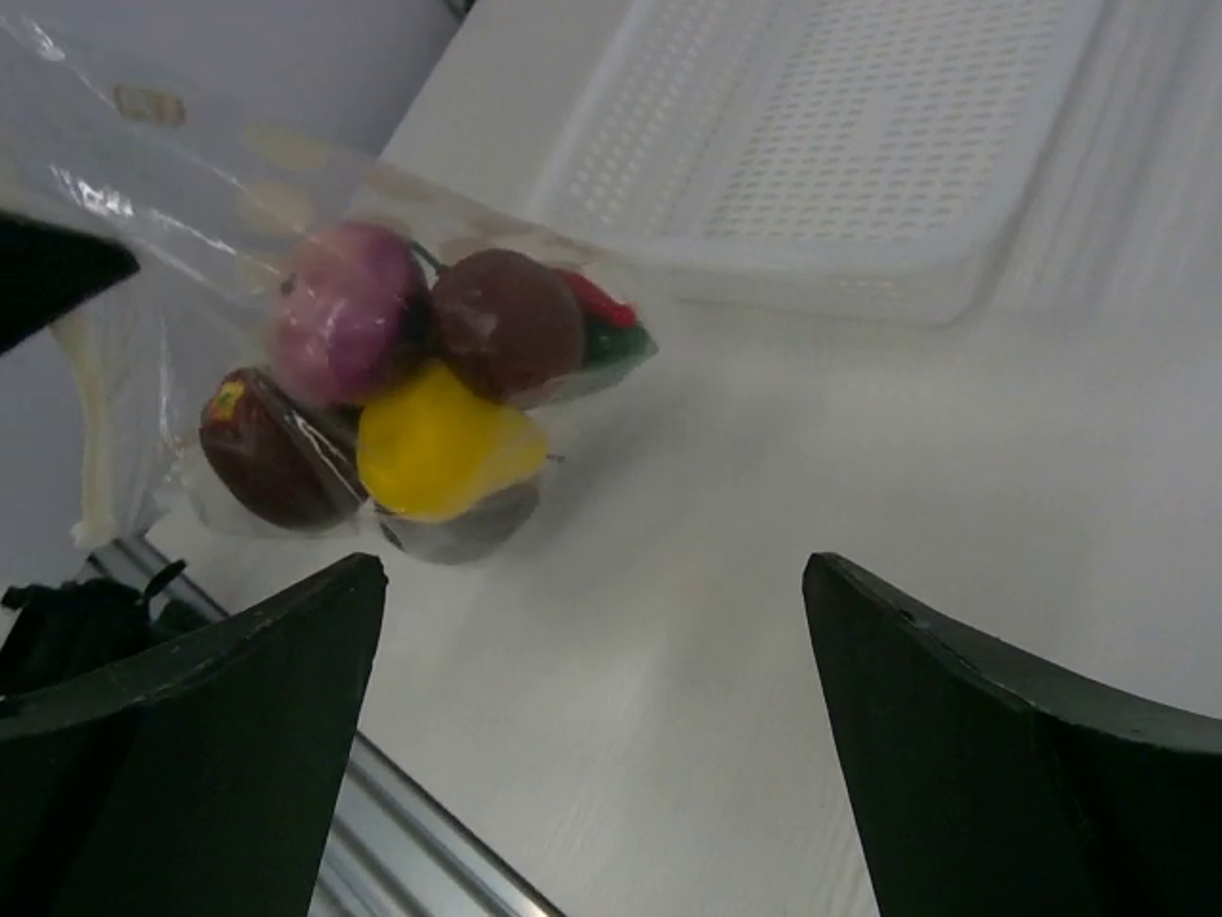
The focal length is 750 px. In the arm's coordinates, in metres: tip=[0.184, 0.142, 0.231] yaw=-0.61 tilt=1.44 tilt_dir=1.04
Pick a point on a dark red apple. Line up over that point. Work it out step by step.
Dark red apple: at (281, 459)
Spot straight below the gripper: (868, 748)
Gap right in the image ≈ -0.162 m
Gap up in the image ≈ 0.093 m
Image right, in the arm's axes = (cos(yaw), sin(yaw)) = (cos(-0.61), sin(-0.61)) = (0.820, -0.573)
Image up, in the arm's axes = (-sin(yaw), cos(yaw)) = (0.573, 0.820)
Move = gap right × image right + gap up × image up = -0.162 × (0.820, -0.573) + 0.093 × (0.573, 0.820) = (-0.080, 0.169) m
Goal = tip + move = (0.184, 0.142) + (-0.080, 0.169) = (0.104, 0.311) m
Length of the move = √((-0.080)² + 0.169²) = 0.187 m
Lined up before the move (within 0.02 m)? 0.187 ≥ 0.02, so no
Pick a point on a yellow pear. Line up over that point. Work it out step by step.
Yellow pear: at (440, 447)
Spot straight below the gripper: (868, 748)
Gap right in the image ≈ -0.107 m
Gap up in the image ≈ 0.095 m
Image right, in the arm's axes = (cos(yaw), sin(yaw)) = (cos(-0.61), sin(-0.61)) = (0.820, -0.573)
Image up, in the arm's axes = (-sin(yaw), cos(yaw)) = (0.573, 0.820)
Move = gap right × image right + gap up × image up = -0.107 × (0.820, -0.573) + 0.095 × (0.573, 0.820) = (-0.033, 0.139) m
Goal = tip + move = (0.184, 0.142) + (-0.033, 0.139) = (0.151, 0.281) m
Length of the move = √((-0.033)² + 0.139²) = 0.143 m
Lined up before the move (within 0.02 m)? 0.143 ≥ 0.02, so no
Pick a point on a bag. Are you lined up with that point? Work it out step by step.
Bag: at (340, 344)
Spot straight below the gripper: (868, 748)
Gap right in the image ≈ -0.120 m
Gap up in the image ≈ 0.121 m
Image right, in the arm's axes = (cos(yaw), sin(yaw)) = (cos(-0.61), sin(-0.61)) = (0.820, -0.573)
Image up, in the arm's axes = (-sin(yaw), cos(yaw)) = (0.573, 0.820)
Move = gap right × image right + gap up × image up = -0.120 × (0.820, -0.573) + 0.121 × (0.573, 0.820) = (-0.029, 0.168) m
Goal = tip + move = (0.184, 0.142) + (-0.029, 0.168) = (0.155, 0.310) m
Length of the move = √((-0.029)² + 0.168²) = 0.170 m
Lined up (within 0.02 m)? 0.170 ≥ 0.02, so no
